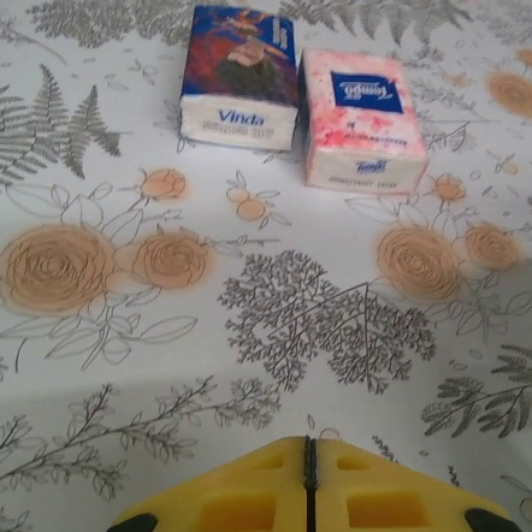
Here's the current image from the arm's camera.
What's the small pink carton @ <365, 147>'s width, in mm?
roughly 52 millimeters
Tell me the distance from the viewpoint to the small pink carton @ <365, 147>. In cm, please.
roughly 20 centimeters
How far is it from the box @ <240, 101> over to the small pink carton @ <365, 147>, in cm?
roughly 6 centimeters
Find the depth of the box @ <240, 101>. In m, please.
roughly 0.20 meters
